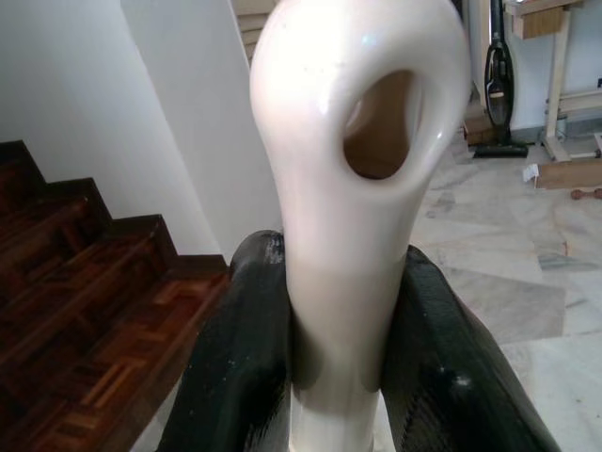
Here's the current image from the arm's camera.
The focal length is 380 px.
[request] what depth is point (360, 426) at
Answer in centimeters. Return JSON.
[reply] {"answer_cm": 8.9}
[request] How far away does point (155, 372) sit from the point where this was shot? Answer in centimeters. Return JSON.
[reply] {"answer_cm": 91.5}
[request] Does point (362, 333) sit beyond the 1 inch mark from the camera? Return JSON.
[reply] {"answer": true}
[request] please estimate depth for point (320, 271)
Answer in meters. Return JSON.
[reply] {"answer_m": 0.061}
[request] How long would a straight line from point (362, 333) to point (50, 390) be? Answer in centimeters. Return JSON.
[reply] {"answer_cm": 111.6}
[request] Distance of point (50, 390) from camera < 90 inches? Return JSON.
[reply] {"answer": true}
